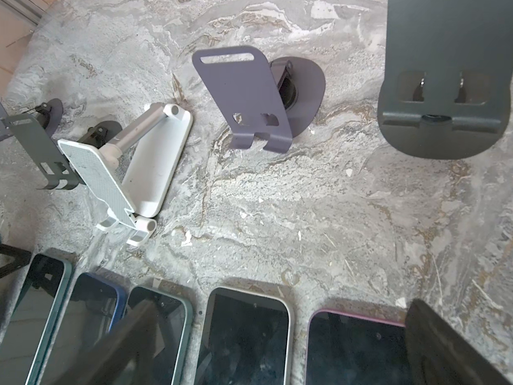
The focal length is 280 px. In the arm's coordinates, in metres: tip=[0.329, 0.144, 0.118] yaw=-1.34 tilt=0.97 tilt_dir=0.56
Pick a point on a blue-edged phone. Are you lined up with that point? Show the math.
Blue-edged phone: at (36, 311)
Spot straight below the gripper: (345, 304)
Gap right in the image ≈ -0.329 m
Gap up in the image ≈ -0.010 m
Image right, in the arm's axes = (cos(yaw), sin(yaw)) = (cos(-1.34), sin(-1.34)) = (0.229, -0.973)
Image up, in the arm's axes = (-sin(yaw), cos(yaw)) = (0.973, 0.229)
Move = gap right × image right + gap up × image up = -0.329 × (0.229, -0.973) + (-0.010) × (0.973, 0.229) = (-0.085, 0.318) m
Goal = tip + move = (0.329, 0.144) + (-0.085, 0.318) = (0.244, 0.462) m
Distance to move = √((-0.085)² + 0.318²) = 0.329 m
Lined up (within 0.02 m)? 0.329 ≥ 0.02, so no
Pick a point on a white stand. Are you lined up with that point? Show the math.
White stand: at (160, 130)
Spot straight below the gripper: (345, 304)
Gap right in the image ≈ -0.184 m
Gap up in the image ≈ 0.159 m
Image right, in the arm's axes = (cos(yaw), sin(yaw)) = (cos(-1.34), sin(-1.34)) = (0.229, -0.973)
Image up, in the arm's axes = (-sin(yaw), cos(yaw)) = (0.973, 0.229)
Move = gap right × image right + gap up × image up = -0.184 × (0.229, -0.973) + 0.159 × (0.973, 0.229) = (0.113, 0.215) m
Goal = tip + move = (0.329, 0.144) + (0.113, 0.215) = (0.442, 0.359) m
Distance to move = √(0.113² + 0.215²) = 0.243 m
Lined up (within 0.02 m)? 0.243 ≥ 0.02, so no
